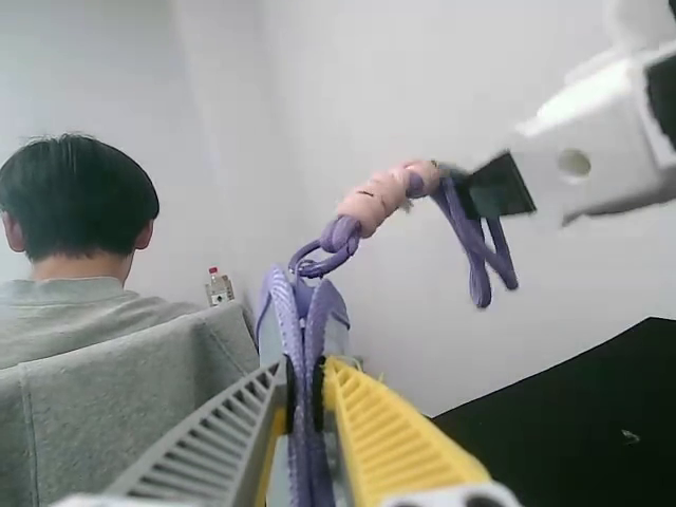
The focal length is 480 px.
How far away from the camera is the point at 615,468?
354mm

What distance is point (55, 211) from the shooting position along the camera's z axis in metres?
0.60

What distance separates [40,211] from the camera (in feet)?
1.96

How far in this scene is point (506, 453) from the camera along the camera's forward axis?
40.2cm

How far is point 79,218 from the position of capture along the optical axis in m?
0.61

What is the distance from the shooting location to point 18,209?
23.51 inches

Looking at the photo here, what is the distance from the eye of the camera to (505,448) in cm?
40.9

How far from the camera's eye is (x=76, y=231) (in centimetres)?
60.9

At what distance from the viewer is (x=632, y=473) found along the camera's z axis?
1.132 ft
